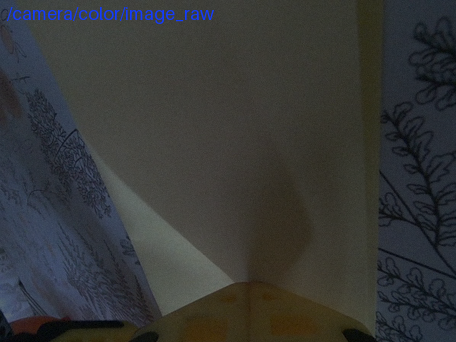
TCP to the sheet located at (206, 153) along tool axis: 0.9 centimetres
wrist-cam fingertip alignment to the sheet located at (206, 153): left by 1.2 centimetres, up by 4.4 centimetres
